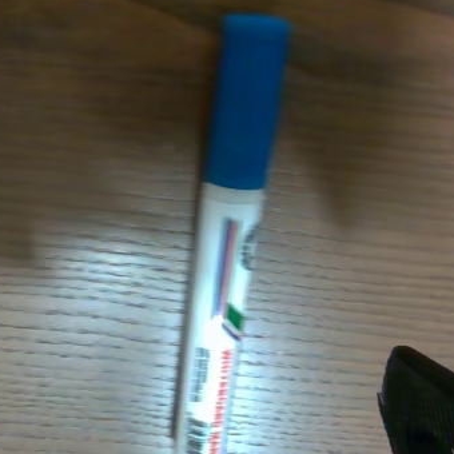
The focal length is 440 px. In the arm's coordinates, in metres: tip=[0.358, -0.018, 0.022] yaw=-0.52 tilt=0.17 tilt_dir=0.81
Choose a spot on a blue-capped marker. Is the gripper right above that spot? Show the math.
Blue-capped marker: pixel (255, 39)
Going straight down, the gripper lands at: (169, 296)
Offset right in the picture ≈ 0.018 m
Offset up in the picture ≈ 0.069 m
Picture right, in the arm's axes = (cos(yaw), sin(yaw)) = (cos(-0.52), sin(-0.52)) = (0.868, -0.497)
Picture up, in the arm's axes = (-sin(yaw), cos(yaw)) = (0.497, 0.868)
Move = offset right × picture right + offset up × picture up = 0.018 × (0.868, -0.497) + 0.069 × (0.497, 0.868) = (0.050, 0.051) m
New position = tip + move = (0.358, -0.018) + (0.050, 0.051) = (0.408, 0.033) m
Distance to move = √(0.050² + 0.051²) = 0.071 m
Lined up (within 0.02 m)? 0.071 ≥ 0.02, so no
